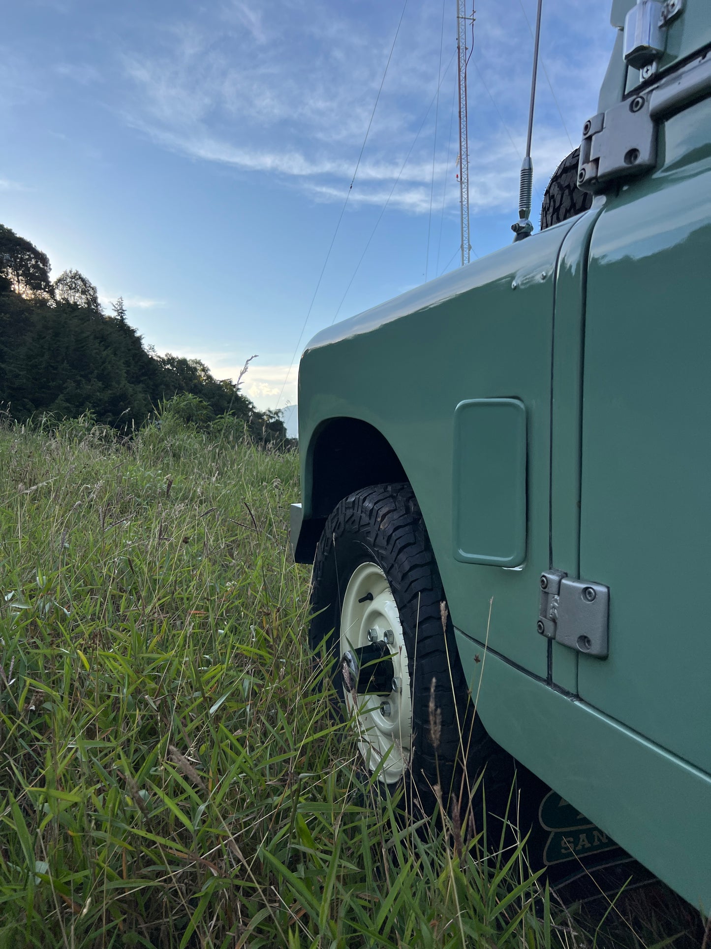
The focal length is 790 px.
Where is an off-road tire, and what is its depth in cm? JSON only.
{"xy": [423, 635], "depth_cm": 145.2}
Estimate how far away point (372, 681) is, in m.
1.58
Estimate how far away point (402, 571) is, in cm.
151.5
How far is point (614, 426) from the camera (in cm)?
99.8
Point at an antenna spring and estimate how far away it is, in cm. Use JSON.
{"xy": [525, 189], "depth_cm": 145.4}
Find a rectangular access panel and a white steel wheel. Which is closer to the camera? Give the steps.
Rectangular access panel: pixel (490, 482), depth ≈ 119.0 cm
White steel wheel: pixel (378, 710), depth ≈ 169.4 cm
Compare the depths: 119.0 < 169.4
Closer: rectangular access panel
